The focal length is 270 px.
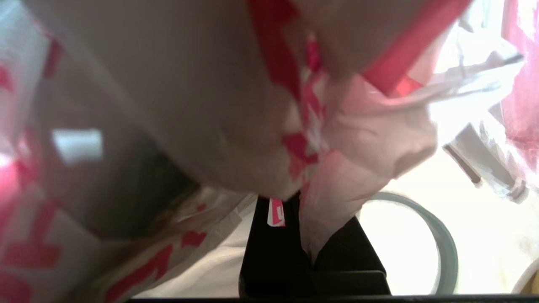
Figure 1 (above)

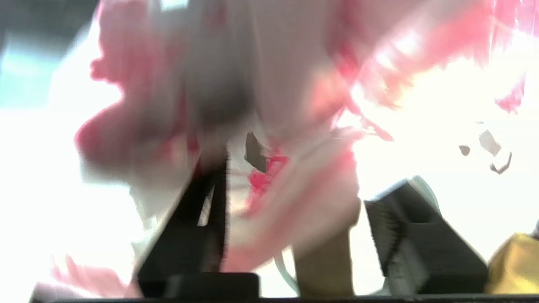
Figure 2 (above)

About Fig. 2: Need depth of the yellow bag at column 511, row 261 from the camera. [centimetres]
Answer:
42.0 centimeters.
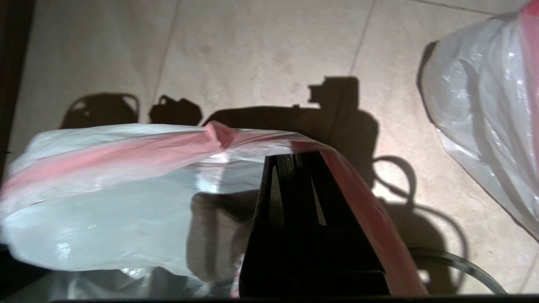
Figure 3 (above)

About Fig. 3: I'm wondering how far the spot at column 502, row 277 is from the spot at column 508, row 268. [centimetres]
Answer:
1.5 centimeters.
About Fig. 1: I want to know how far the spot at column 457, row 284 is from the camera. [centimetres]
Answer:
39.4 centimeters.
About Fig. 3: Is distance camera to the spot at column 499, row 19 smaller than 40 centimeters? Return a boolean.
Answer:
True
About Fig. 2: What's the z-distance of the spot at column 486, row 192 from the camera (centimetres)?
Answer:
42.2 centimeters.
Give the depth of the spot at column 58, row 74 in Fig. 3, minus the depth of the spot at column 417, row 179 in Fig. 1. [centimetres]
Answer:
14.2 centimeters.
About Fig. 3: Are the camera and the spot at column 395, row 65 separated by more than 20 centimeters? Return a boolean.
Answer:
True
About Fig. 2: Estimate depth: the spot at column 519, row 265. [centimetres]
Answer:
40.8 centimeters.
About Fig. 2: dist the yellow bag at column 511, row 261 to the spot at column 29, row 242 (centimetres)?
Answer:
68.7 centimeters.
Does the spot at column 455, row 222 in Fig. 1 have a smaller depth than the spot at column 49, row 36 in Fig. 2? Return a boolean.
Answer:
False
